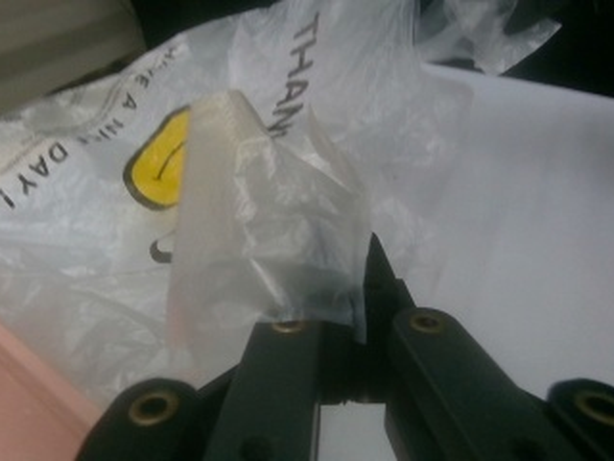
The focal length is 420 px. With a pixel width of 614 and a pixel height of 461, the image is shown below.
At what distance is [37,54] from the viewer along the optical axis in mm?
1382

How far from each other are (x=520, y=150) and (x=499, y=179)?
0.05m

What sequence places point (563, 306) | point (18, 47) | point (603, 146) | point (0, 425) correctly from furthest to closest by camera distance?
point (18, 47) → point (603, 146) → point (563, 306) → point (0, 425)

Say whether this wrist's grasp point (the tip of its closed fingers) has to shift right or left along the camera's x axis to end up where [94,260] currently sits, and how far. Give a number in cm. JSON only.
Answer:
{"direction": "left", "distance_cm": 15.0}

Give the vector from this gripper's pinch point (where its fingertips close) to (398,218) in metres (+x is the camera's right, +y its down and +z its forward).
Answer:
(0.063, -0.017, 0.205)

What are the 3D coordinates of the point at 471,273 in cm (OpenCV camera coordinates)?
(11.1, 2.9, 28.6)

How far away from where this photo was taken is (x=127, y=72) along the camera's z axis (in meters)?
0.36

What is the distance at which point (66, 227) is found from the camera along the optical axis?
0.941ft

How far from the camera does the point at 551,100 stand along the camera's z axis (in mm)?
450

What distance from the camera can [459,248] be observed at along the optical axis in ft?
0.99

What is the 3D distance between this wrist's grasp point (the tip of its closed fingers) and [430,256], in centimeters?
20.0

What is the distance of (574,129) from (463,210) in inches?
7.03

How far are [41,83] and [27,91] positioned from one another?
0.181 ft

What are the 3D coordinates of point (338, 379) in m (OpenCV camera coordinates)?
(0.006, 0.028, 0.079)

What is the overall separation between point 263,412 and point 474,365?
0.03 m

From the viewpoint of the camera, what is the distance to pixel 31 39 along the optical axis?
1351 mm

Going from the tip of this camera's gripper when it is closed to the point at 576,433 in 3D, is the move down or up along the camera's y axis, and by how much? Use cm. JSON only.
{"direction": "down", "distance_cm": 1.9}

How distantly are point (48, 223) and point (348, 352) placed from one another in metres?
0.28

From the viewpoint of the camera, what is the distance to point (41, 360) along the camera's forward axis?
0.15 m

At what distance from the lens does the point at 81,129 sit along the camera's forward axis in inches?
13.03

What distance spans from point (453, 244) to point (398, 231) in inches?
1.59

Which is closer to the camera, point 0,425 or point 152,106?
point 0,425

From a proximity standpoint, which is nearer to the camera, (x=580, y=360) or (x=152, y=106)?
(x=580, y=360)

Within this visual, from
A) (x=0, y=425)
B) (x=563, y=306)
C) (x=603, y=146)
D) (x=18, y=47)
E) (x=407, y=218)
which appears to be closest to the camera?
(x=0, y=425)

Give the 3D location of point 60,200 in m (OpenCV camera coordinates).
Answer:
(-0.180, -0.022, 0.296)

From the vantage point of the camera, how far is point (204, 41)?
1.146ft

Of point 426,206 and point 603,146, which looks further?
point 603,146
